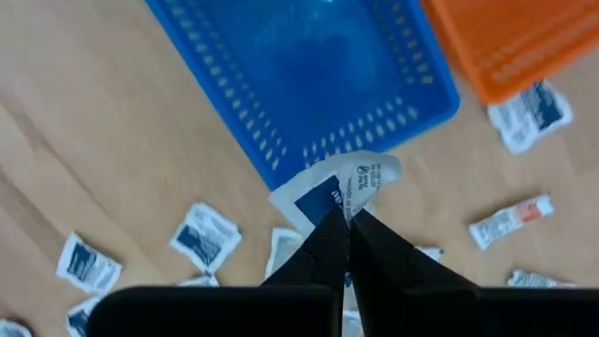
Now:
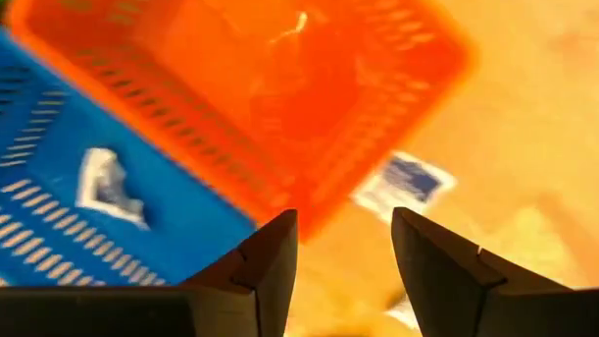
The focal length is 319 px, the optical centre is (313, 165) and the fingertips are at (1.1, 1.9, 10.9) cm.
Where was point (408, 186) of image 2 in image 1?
[537, 113]
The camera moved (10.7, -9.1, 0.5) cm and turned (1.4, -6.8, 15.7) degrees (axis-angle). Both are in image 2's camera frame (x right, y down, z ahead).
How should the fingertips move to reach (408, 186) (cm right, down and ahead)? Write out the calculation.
In image 1: (537, 113)
Lens distortion: small
Without the rotation = (537, 113) rotated by (-1.4, 6.8, -15.7) degrees = (572, 47)
Parallax in x = 572 − 408 = 164 px
Pixels from centre = 572 − 313 = 259 px
Depth = (focal length × move right − pixels from centre × move ahead) / parallax = (319 × 10.7 − 259 × 0.5) / 164 = (3413.3 − 129.5) / 164 = 3283.8 / 164 = 20.0 cm
Right of the camera = (x − centre x) × depth / focal length = (408 − 313) × 20.0 / 319 = 6.0 cm
Down from the camera = (y − centre y) × depth / focal length = (186 − 165) × 20.0 / 319 = 1.3 cm
From the fingertips = (right, down, depth) − fingertips = (6.0, 1.3, 20.0) − (1.1, 1.9, 10.9) = (4.9, -0.6, 9.1) cm
If I closed now, would that point be between the fingertips? no
